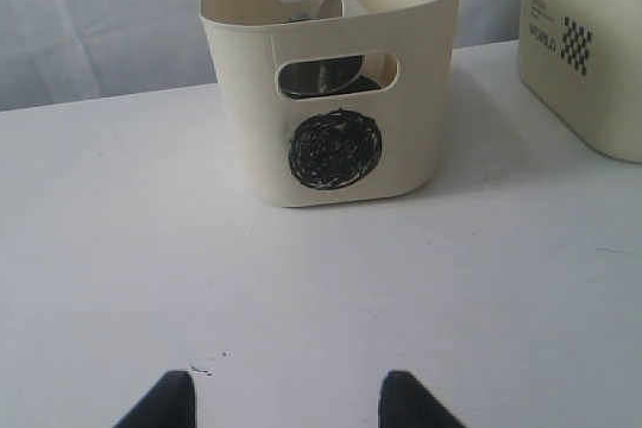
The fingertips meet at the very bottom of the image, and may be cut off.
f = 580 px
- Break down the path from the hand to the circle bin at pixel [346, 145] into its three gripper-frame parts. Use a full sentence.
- From the current fingertip position, the circle bin is reached by moving 4.2 centimetres right, 0.5 centimetres up and 28.6 centimetres forward.
